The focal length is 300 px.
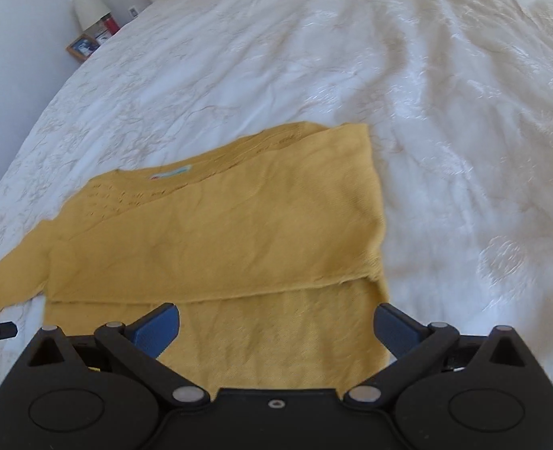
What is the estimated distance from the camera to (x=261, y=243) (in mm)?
236

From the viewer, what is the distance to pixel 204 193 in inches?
11.04

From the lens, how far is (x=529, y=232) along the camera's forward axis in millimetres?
163

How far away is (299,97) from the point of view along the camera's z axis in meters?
0.320

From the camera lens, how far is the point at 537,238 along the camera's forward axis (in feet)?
0.517

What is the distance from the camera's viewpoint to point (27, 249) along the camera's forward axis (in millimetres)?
352

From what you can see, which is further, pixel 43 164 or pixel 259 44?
pixel 43 164

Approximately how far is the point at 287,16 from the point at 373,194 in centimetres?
45.5

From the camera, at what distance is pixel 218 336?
0.683ft

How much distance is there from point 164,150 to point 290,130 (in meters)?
0.167

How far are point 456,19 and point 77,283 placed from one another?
0.653 metres

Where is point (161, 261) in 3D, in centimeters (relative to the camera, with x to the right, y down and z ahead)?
(-10.5, 3.2, 25.8)

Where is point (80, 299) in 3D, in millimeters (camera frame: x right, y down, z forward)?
(-212, 76, 266)

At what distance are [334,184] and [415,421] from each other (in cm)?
20.8

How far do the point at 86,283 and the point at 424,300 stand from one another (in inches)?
12.56

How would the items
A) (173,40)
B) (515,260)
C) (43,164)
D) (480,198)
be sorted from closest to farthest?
1. (515,260)
2. (480,198)
3. (43,164)
4. (173,40)

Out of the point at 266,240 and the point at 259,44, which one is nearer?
the point at 266,240

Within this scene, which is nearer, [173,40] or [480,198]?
[480,198]

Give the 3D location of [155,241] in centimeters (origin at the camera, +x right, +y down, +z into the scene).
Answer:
(-11.6, 1.4, 27.1)

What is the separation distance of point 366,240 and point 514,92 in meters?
0.256

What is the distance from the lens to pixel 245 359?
0.193 m

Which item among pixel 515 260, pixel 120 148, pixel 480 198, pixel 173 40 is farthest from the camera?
pixel 173 40

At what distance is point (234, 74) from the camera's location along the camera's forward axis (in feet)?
1.296
